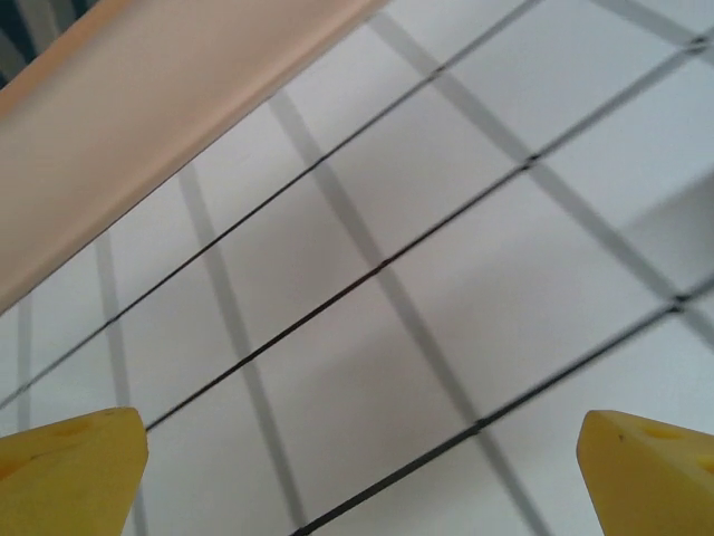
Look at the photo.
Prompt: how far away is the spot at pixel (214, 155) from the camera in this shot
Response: I'd say 0.367 m.

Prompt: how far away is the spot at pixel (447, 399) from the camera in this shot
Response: I'd say 0.209 m.

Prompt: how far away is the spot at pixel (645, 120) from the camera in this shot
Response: I'd say 0.221 m.

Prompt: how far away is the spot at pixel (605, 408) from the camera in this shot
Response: I'd say 0.180 m.

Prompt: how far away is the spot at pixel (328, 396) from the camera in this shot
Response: I'd say 0.237 m.

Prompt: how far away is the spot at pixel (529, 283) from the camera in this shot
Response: I'd say 0.214 m.

